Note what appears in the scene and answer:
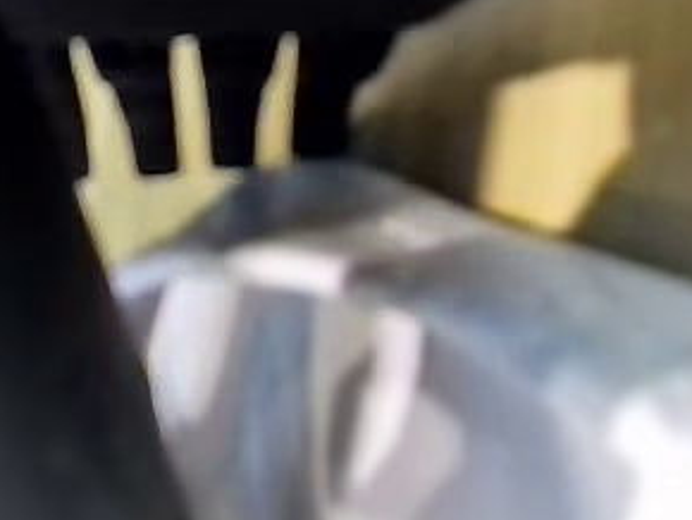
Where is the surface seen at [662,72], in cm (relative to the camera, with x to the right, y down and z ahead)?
(4.5, -2.8, 11.1)

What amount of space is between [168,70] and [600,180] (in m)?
0.080

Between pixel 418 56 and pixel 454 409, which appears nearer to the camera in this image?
pixel 454 409

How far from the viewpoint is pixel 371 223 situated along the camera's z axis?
138 millimetres

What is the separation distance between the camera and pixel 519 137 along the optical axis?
0.137 m

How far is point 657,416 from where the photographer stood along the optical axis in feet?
0.273

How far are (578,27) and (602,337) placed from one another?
57 millimetres

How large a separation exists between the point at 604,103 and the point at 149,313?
11.4cm

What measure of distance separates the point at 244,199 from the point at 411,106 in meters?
0.044

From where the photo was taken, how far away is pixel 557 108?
0.129m

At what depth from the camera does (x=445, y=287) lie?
10.7cm

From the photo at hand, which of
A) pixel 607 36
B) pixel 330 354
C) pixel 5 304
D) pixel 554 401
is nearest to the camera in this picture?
pixel 5 304

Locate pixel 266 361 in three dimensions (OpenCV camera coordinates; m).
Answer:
(-0.019, 0.023, 0.169)

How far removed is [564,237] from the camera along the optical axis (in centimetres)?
12.9

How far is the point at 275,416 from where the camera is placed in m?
0.164

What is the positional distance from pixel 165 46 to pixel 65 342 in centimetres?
8.7

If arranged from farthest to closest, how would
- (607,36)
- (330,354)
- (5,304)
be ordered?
(330,354), (607,36), (5,304)

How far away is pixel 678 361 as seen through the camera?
9.0cm

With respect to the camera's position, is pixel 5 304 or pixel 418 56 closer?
pixel 5 304

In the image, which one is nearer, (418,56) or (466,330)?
(466,330)

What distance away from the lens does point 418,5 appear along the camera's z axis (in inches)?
2.68

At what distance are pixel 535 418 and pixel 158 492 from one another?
2.19 inches

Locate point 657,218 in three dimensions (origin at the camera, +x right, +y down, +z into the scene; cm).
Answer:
(4.4, -0.7, 11.4)
